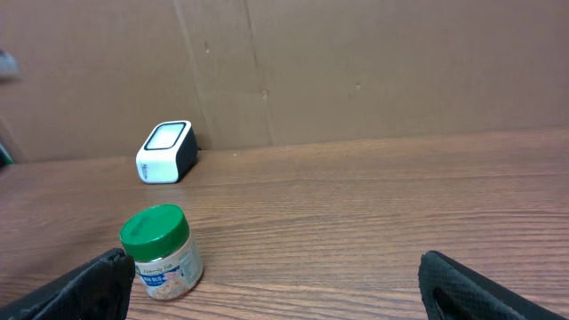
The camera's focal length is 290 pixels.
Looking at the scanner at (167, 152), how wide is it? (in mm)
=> 117 mm
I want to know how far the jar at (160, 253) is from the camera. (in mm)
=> 281 mm
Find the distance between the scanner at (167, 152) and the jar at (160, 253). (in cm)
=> 30.6 cm
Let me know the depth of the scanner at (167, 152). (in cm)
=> 55.1 cm
